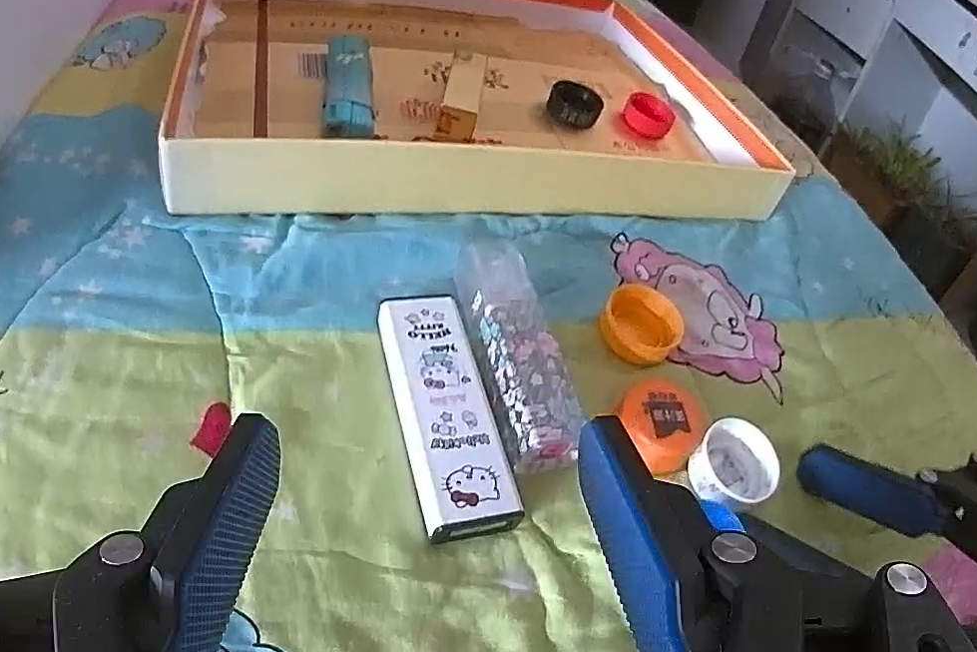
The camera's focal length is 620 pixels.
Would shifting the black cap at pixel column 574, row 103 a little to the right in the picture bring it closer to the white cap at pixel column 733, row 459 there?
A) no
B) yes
B
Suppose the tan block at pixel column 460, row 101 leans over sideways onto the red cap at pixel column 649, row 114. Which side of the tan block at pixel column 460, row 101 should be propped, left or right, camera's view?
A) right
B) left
A
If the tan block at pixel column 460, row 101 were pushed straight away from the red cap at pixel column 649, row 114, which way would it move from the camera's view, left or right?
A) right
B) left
B
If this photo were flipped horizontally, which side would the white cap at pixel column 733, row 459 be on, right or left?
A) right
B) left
B
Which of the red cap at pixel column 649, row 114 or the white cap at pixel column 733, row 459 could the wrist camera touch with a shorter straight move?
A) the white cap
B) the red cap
A
